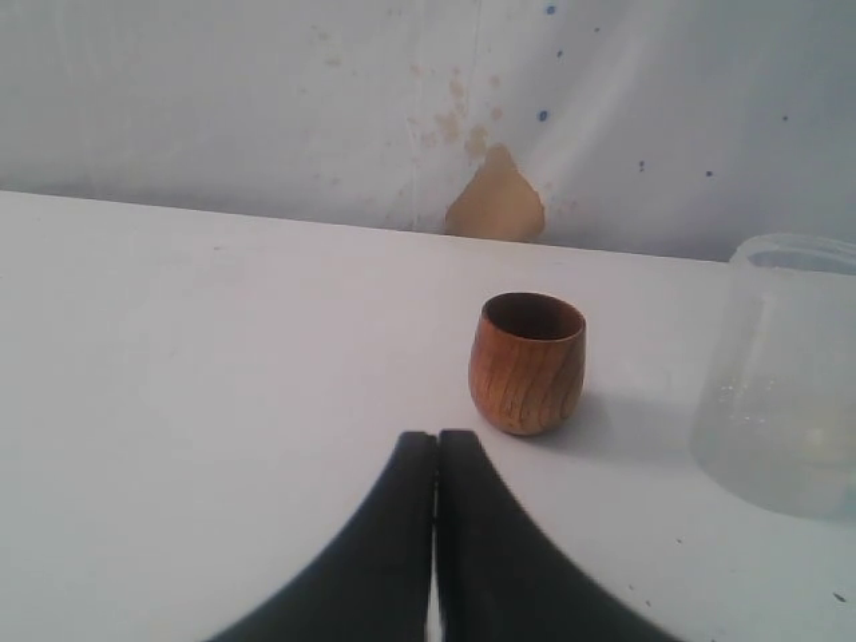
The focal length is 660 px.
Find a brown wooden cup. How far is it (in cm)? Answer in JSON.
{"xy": [527, 360], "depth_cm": 38.9}
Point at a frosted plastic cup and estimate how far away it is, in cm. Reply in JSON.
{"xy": [773, 434], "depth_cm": 37.2}
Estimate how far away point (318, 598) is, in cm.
6.7
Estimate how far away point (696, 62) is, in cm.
67.5
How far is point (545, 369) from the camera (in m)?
0.391
